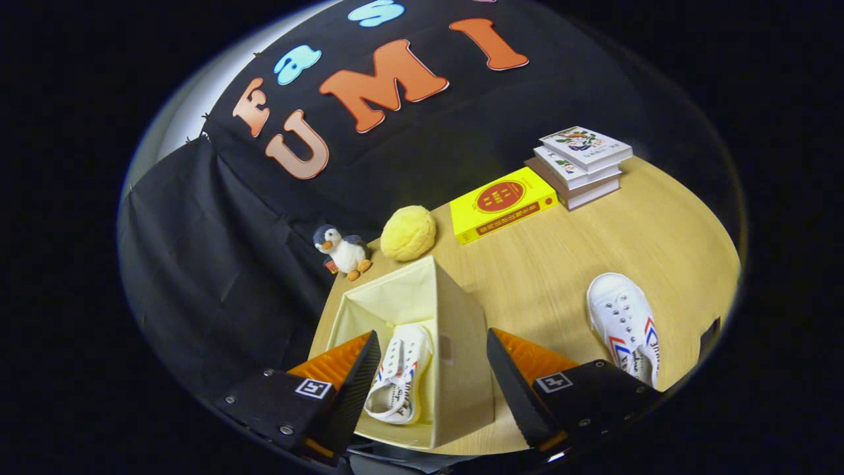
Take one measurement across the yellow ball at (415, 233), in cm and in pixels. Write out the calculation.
True size ≈ 14.0 cm
Edges: (382, 233), (436, 233)
Apparent size = 436 − 382 = 54 px
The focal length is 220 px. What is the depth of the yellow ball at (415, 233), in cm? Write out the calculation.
Distance = focal length × true size / apparent size = 220 × 14.0 / 54 = 57.0 cm
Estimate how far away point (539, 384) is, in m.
0.062
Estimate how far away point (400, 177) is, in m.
0.749
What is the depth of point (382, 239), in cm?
56.1
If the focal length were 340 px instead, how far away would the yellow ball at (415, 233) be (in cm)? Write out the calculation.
Distance = focal length × true size / apparent size = 340 × 14.0 / 54 = 88.1 cm
